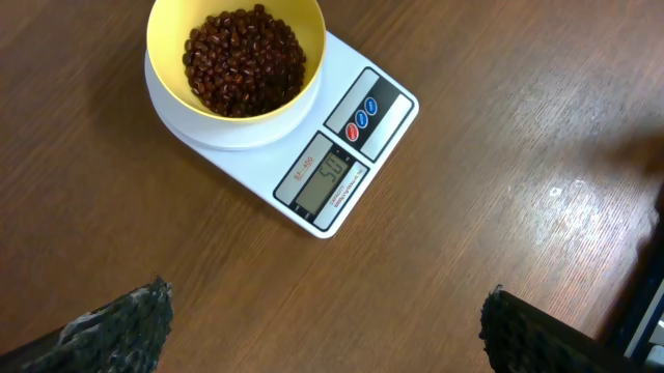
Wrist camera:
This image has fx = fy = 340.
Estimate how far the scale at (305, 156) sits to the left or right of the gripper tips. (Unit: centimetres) Probably 2.2 cm to the left.
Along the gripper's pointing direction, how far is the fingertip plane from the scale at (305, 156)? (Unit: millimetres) 194 mm more.
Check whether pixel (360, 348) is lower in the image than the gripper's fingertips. Yes.
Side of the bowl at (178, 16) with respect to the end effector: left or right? Hmm, left.
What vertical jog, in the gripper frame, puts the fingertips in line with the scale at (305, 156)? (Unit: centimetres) You'd move 3.0 cm down.
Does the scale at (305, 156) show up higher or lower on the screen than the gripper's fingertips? The scale at (305, 156) is higher in the picture.
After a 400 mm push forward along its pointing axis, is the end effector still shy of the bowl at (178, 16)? no
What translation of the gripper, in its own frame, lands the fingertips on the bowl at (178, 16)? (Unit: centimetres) It's 11.1 cm to the left, 7.7 cm up and 20.1 cm forward in the gripper's frame.
